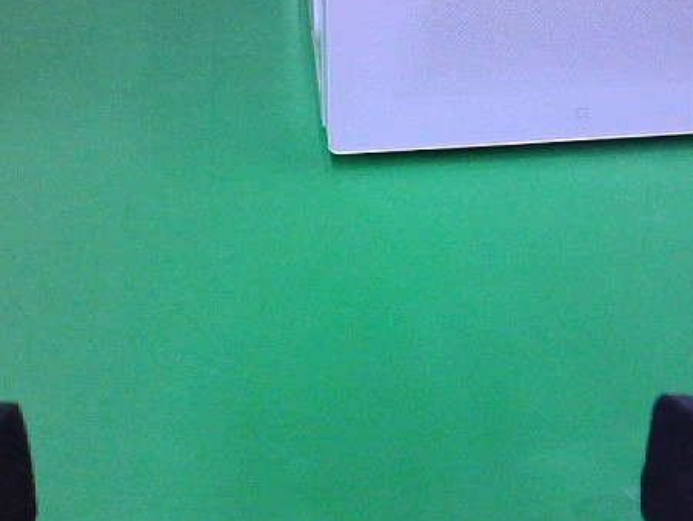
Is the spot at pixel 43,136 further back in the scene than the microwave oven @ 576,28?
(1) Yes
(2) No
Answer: 1
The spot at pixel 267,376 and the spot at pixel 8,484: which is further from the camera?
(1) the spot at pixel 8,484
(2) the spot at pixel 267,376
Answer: 2
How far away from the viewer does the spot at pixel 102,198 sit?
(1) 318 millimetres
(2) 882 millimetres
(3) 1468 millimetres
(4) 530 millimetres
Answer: 4
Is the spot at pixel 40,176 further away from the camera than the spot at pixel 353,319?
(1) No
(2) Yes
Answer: 2
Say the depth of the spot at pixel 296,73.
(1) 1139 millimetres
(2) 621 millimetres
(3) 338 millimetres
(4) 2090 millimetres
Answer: 2
